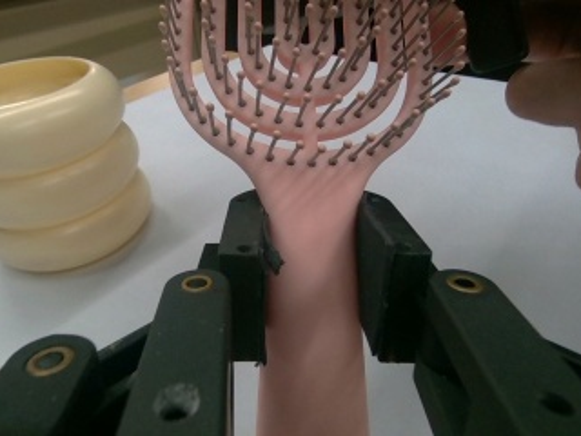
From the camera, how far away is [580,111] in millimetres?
127

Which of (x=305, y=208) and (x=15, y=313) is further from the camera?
(x=15, y=313)

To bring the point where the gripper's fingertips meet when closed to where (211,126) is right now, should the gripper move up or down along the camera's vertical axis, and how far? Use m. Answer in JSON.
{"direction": "up", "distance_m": 0.024}

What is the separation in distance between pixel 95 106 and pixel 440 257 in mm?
209

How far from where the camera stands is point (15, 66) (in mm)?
228

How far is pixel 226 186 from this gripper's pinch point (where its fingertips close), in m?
0.199

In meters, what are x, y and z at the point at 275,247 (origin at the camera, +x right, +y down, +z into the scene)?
(-0.004, 0.007, 0.091)

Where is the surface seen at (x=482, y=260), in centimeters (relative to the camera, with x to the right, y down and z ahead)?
(10.9, 2.5, 23.2)

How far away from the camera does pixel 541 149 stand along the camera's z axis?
32.5cm

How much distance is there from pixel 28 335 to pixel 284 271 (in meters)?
0.177

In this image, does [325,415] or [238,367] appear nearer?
[325,415]

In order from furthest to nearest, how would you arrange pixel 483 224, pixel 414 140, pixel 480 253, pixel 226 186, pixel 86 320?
pixel 414 140 > pixel 226 186 > pixel 483 224 > pixel 480 253 > pixel 86 320

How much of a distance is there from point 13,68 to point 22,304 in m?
0.142

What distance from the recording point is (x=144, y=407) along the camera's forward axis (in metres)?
0.047

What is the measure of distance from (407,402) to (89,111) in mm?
203

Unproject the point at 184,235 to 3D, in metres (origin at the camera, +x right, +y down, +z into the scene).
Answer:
(-0.071, 0.011, 0.257)

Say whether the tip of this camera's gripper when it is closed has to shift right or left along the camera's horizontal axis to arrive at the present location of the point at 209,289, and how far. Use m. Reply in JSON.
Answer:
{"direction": "left", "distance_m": 0.018}

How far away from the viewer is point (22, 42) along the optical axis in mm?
1247

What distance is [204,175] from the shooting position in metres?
0.316

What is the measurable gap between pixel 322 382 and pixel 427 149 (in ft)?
0.929

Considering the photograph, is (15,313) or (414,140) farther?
(414,140)

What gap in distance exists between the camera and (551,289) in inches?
8.44

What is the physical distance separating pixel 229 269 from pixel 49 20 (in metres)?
1.606

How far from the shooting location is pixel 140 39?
1.558m

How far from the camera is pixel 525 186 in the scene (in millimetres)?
288

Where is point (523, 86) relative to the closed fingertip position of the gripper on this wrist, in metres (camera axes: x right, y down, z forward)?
(0.076, -0.047, 0.026)

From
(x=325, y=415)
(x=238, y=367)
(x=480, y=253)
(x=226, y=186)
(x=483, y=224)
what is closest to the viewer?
(x=325, y=415)
